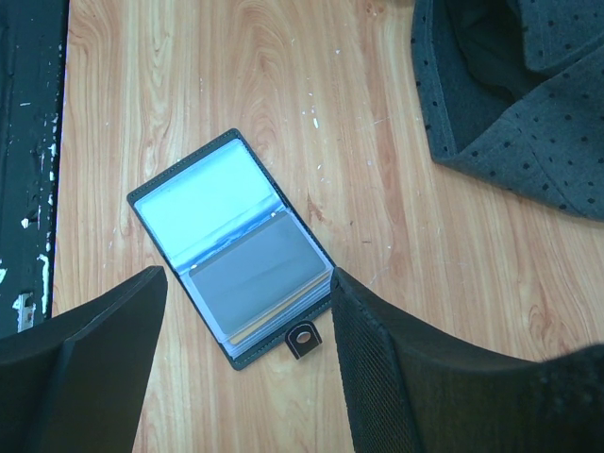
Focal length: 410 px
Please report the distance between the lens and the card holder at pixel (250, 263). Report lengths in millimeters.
291 mm
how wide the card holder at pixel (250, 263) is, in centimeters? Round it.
10 cm
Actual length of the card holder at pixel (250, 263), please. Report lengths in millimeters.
153 mm
